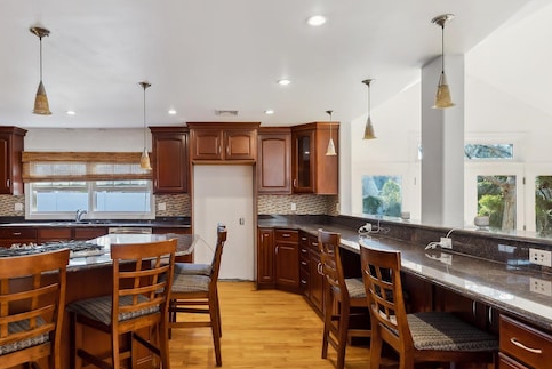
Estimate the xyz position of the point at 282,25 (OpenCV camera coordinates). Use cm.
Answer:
(3, -94, 207)

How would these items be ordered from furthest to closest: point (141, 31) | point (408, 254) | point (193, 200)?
point (193, 200) → point (408, 254) → point (141, 31)

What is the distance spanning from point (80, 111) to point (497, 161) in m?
5.72

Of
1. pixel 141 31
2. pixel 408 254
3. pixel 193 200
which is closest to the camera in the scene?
pixel 141 31

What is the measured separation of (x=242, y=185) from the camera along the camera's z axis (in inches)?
199

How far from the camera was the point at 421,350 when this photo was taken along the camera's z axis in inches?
65.7

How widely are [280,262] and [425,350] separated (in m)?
3.05

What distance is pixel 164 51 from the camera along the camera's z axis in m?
2.37

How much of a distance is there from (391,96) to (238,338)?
2.85 meters

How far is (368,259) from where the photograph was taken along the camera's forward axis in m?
1.83

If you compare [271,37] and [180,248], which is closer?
[271,37]

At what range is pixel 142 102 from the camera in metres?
3.60

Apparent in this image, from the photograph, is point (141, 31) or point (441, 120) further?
point (441, 120)

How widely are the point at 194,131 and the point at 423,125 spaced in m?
2.83

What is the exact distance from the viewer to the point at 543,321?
122 cm

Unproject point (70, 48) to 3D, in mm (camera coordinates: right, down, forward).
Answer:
(-1405, -927, 2219)

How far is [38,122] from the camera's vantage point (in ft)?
14.5

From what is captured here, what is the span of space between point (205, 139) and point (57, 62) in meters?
2.25

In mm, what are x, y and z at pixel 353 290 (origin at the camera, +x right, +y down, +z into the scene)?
(541, 756, 2477)

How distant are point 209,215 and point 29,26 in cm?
343

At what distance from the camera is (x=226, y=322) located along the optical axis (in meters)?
3.37

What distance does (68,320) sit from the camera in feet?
6.47

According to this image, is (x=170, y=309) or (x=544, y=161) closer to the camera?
(x=170, y=309)
